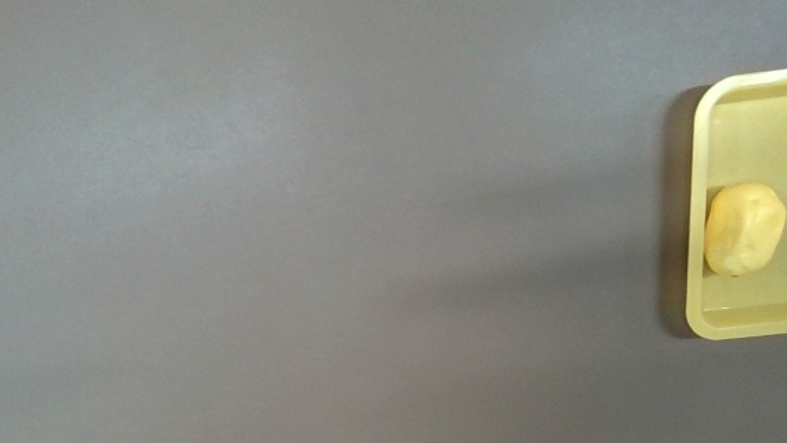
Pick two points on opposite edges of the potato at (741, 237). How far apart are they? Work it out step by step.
Physical size ≈ 9.2 cm
Edges: (733, 274), (755, 182)
Apparent size = √((755 - 733)² + (274 - 182)²) = 95 px
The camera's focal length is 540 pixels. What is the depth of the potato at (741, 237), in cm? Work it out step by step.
Distance from the camera = focal length × physical size / apparent size = 540 × 9.2 / 95 = 52.3 cm
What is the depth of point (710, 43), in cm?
50.8
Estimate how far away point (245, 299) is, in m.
0.581
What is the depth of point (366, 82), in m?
0.529
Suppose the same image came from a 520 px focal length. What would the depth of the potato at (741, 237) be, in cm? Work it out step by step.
Distance from the camera = focal length × physical size / apparent size = 520 × 9.2 / 95 = 50.4 cm
